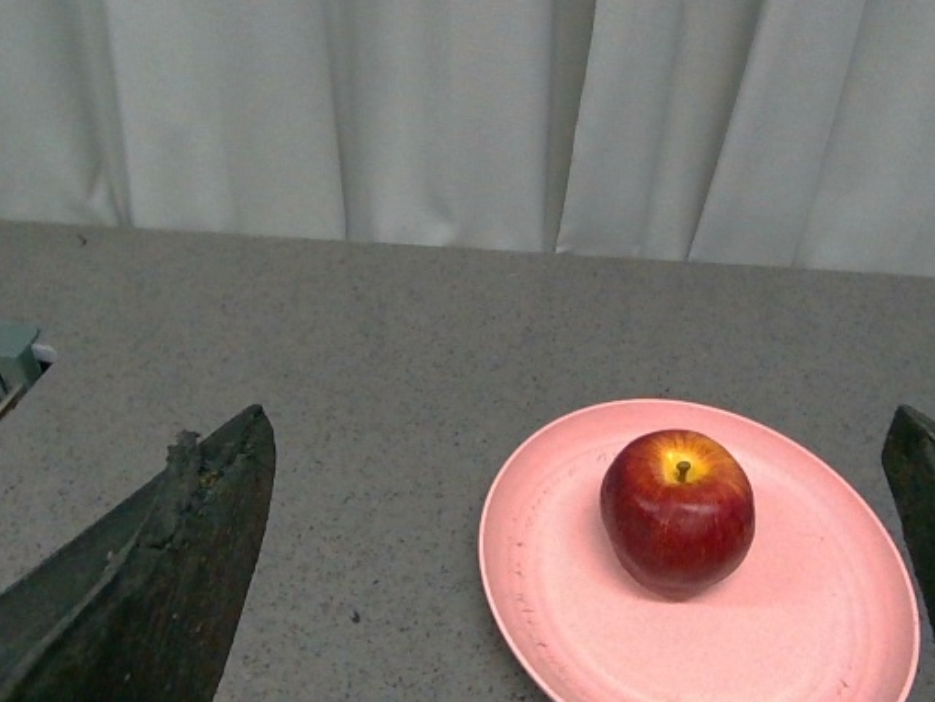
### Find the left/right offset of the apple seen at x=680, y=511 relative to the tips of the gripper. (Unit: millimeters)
Just about 75 millimeters right.

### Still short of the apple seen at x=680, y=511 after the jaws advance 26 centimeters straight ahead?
No.

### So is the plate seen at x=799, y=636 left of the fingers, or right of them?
Looks like right.

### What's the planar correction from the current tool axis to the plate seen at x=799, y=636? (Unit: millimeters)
Go 142 millimeters right and 271 millimeters down.

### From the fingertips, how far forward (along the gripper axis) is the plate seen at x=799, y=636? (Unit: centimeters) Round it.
16 centimeters.

